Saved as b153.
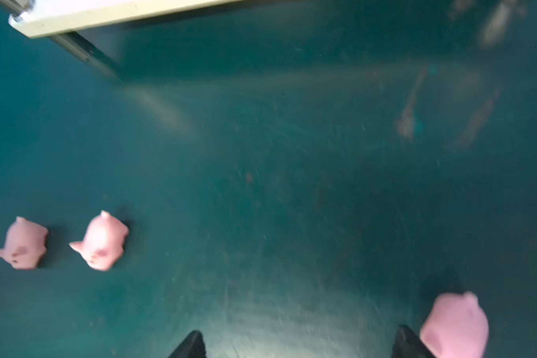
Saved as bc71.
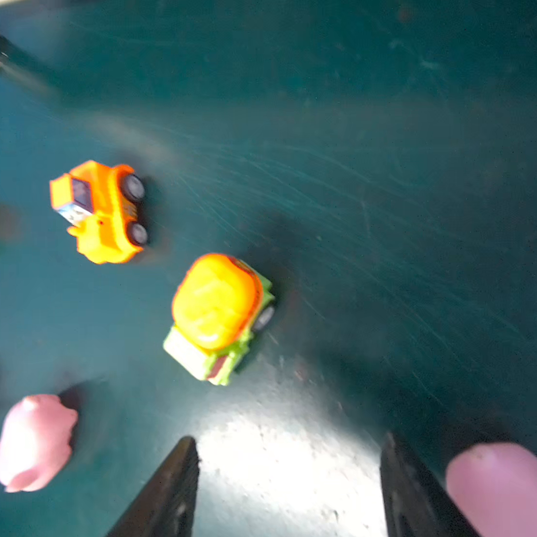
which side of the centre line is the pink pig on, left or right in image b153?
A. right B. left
B
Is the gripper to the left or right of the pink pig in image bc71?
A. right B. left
B
